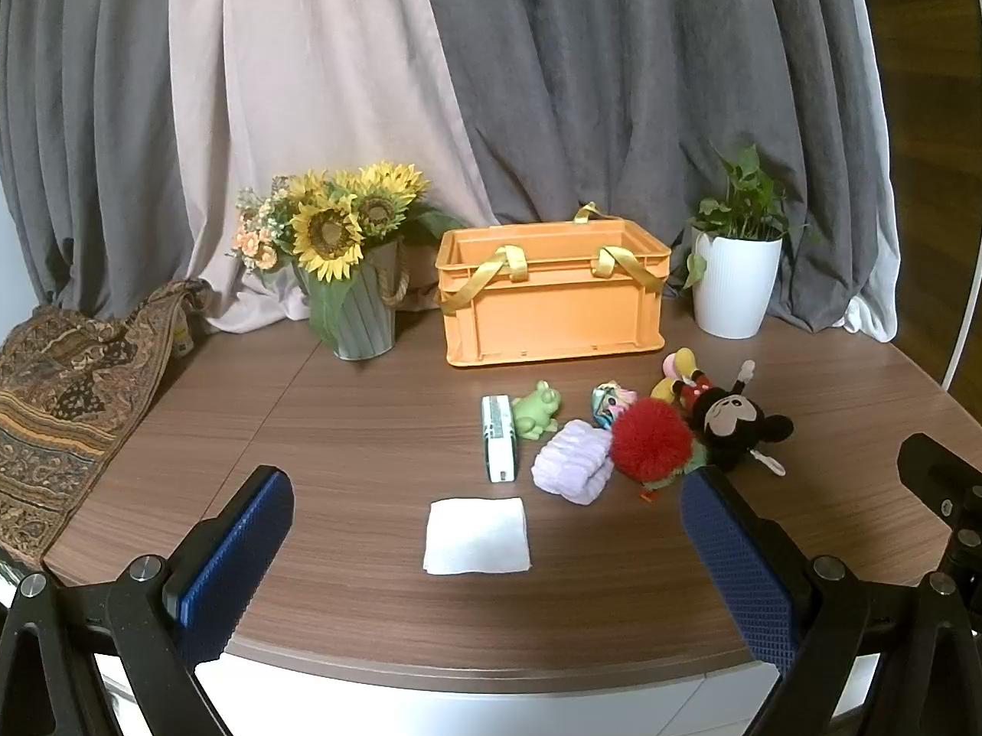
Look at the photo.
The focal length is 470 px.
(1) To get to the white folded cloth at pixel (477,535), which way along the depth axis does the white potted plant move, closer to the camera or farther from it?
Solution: closer
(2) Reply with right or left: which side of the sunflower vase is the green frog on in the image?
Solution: right
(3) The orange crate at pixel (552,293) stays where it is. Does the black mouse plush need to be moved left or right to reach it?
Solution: left
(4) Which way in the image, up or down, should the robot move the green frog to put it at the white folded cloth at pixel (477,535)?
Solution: down
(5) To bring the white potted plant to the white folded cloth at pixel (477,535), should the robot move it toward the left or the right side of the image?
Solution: left
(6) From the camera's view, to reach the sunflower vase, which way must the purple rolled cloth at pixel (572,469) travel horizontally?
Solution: left
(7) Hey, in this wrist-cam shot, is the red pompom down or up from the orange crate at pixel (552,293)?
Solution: down
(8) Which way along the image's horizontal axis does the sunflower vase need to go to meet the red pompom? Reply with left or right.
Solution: right
